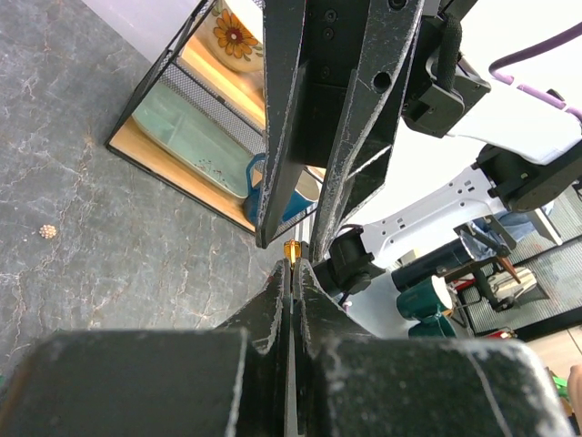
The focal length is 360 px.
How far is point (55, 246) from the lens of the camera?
352 mm

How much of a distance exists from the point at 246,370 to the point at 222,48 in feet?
1.554

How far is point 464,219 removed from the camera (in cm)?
48.4

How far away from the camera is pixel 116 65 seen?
1.877ft

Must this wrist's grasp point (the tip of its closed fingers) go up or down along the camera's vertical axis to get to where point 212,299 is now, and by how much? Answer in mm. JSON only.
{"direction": "down", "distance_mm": 87}

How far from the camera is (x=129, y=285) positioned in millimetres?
393

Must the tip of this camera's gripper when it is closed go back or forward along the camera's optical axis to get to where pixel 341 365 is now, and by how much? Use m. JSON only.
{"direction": "back", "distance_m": 0.117}

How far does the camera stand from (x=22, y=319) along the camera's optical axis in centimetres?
30.2

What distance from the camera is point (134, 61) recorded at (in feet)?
2.003

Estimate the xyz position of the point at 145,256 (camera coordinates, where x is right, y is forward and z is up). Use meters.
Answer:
(-0.181, 0.426, -0.044)

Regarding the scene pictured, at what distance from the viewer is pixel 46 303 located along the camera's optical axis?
1.055 ft

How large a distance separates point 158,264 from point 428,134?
33.6 cm

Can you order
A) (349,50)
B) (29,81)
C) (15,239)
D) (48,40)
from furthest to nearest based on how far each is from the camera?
1. (48,40)
2. (29,81)
3. (15,239)
4. (349,50)

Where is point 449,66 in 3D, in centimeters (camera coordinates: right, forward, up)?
(10.8, 24.9, 10.8)

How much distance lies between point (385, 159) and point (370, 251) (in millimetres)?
362

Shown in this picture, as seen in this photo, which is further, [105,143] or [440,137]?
[105,143]

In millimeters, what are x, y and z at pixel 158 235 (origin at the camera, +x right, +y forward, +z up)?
(-177, 458, -20)

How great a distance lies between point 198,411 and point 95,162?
19.16 inches

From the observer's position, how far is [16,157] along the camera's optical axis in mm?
371

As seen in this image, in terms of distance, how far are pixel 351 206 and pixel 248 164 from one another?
1.544 ft

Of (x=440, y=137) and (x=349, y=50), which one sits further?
(x=440, y=137)

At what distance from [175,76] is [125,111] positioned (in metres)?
0.125

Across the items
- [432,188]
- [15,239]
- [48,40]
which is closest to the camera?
[15,239]

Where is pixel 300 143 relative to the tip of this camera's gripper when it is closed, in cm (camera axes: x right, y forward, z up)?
(0.4, 3.5, 5.8)

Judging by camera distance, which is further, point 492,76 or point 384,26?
point 492,76

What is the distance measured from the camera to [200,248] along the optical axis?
0.502 m

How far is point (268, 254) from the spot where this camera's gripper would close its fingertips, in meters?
0.468
